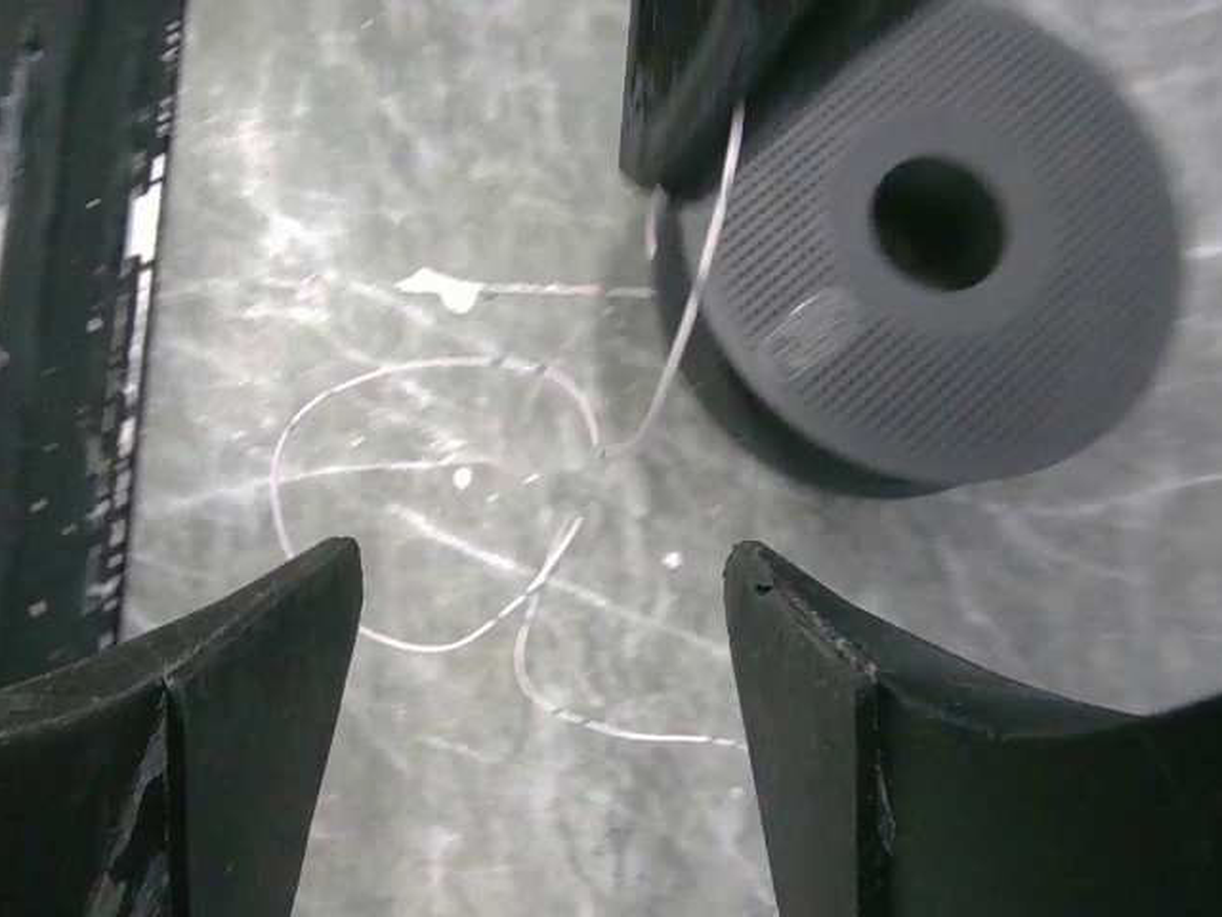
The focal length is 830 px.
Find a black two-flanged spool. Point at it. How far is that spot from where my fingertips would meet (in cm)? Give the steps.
Where the fingertips would meet: at (542, 559), depth ≈ 14.9 cm
Black two-flanged spool: at (938, 306), depth ≈ 30.8 cm
Ahead = object depth - fingertip depth = 30.8 - 14.9 = 15.9 cm
Right of the fingertips ≈ 14.2 cm
Down from the fingertips ≈ -7.4 cm
Straight-line distance = sqrt(ahead^2 + right^2 + down^2) = sqrt(15.9^2 + 14.2^2 + (-7.4)^2) = 22.6 cm
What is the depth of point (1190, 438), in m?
0.380
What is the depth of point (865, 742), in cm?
7.8
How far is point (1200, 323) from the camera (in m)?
0.389
